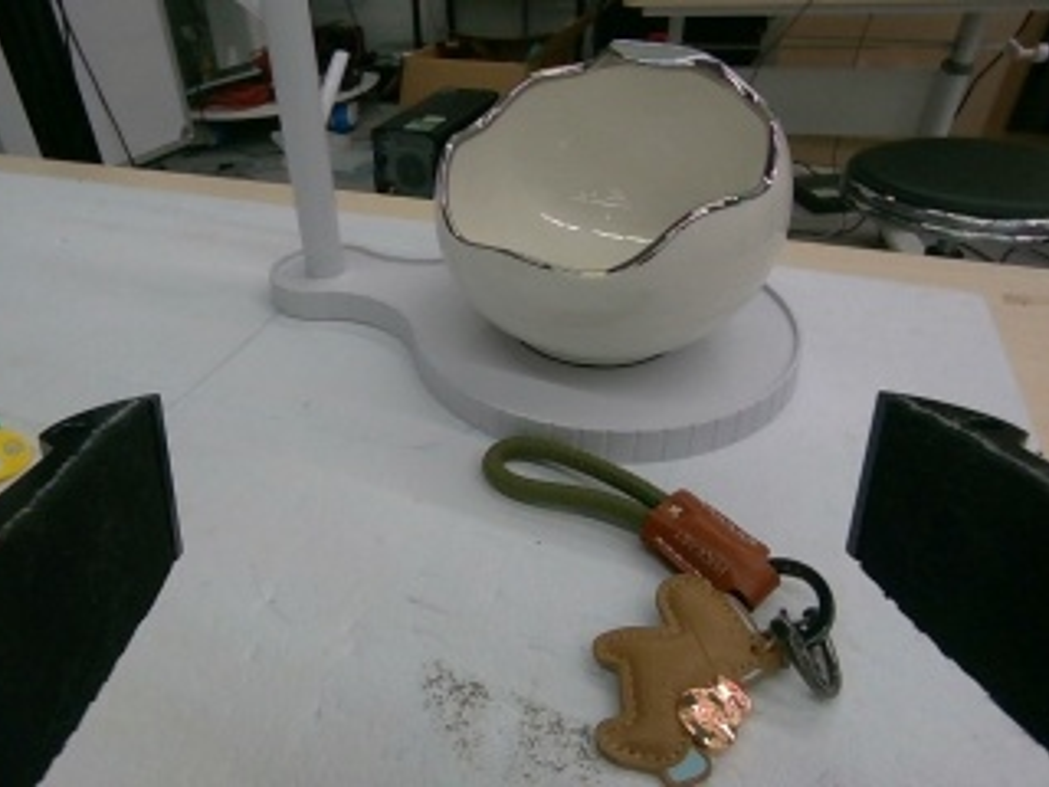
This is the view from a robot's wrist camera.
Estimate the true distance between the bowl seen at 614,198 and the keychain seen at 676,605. 19.6 centimeters.
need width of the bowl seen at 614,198 12.6 centimeters.
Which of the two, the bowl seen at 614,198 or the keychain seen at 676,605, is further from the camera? The bowl.
